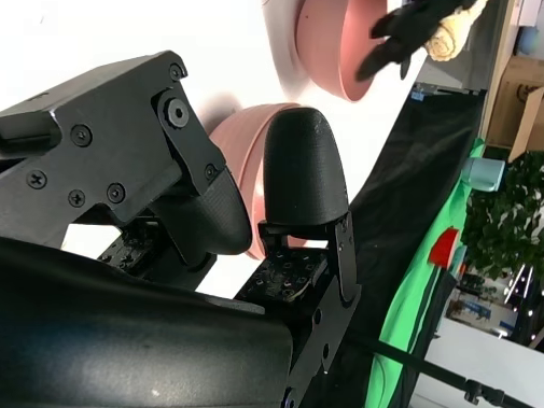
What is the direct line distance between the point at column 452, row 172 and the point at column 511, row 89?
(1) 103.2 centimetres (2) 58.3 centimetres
1
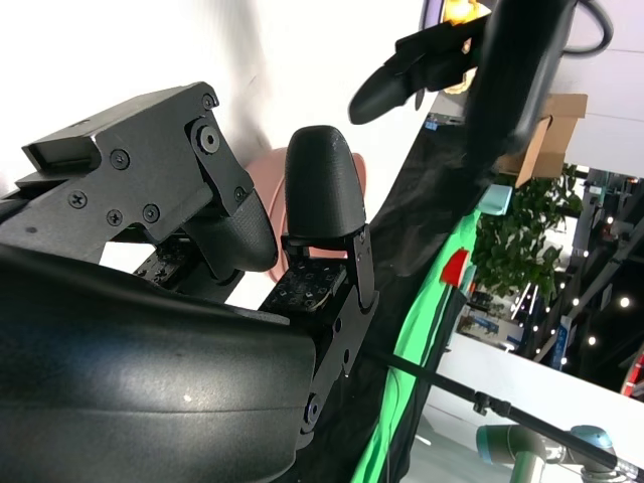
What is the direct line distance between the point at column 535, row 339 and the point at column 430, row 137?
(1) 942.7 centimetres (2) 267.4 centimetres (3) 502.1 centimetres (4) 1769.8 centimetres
3
